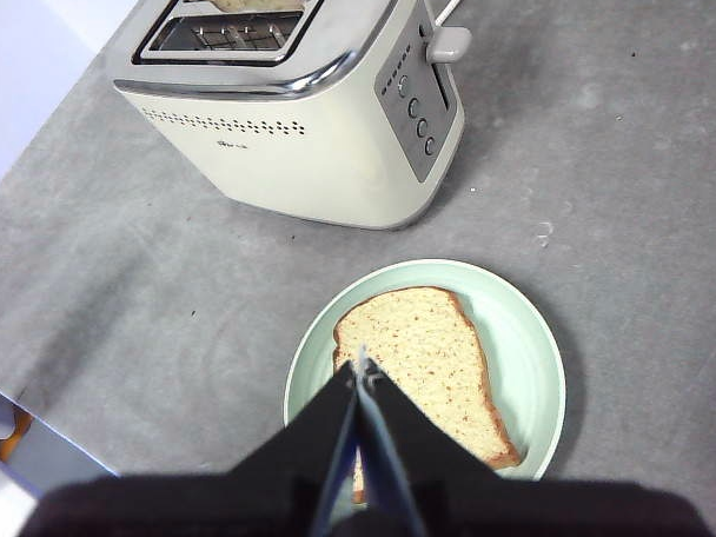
The depth of the plate at pixel [528, 345] is 370 millimetres.
The distance between the lens and the bread at pixel [428, 368] is 375 millimetres.
Comparing how far the point at [564, 306] and the point at [224, 282] are from the camera, the nearer is the point at [564, 306].
The estimated distance from the bread at pixel [428, 368] to the plate at pixel [528, 345] is 71 millimetres.
Measured from the camera, the farther of the point at [340, 11] and the point at [551, 71] is the point at [551, 71].
